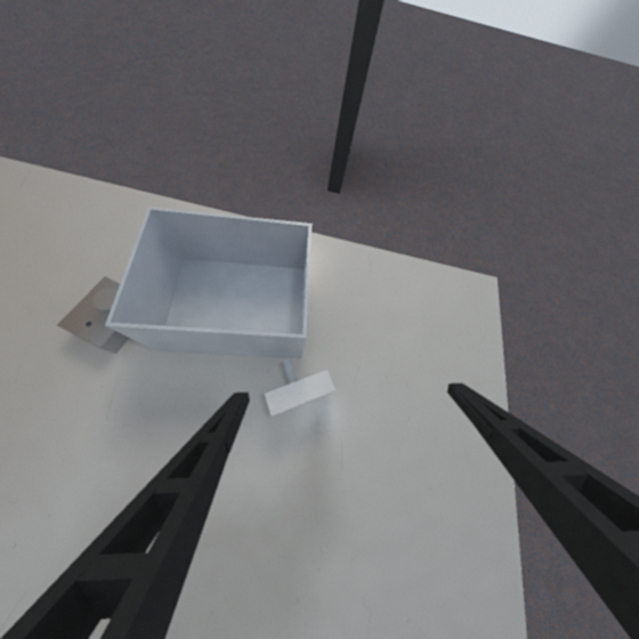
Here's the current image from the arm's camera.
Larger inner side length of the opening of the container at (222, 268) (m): 0.17
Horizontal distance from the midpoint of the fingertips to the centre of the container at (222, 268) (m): 0.16
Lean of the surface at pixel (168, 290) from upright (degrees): 1
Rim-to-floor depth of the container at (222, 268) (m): 0.09
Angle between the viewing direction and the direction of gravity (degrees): 22
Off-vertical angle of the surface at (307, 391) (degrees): 89
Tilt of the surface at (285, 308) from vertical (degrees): 90
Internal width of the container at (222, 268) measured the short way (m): 0.13
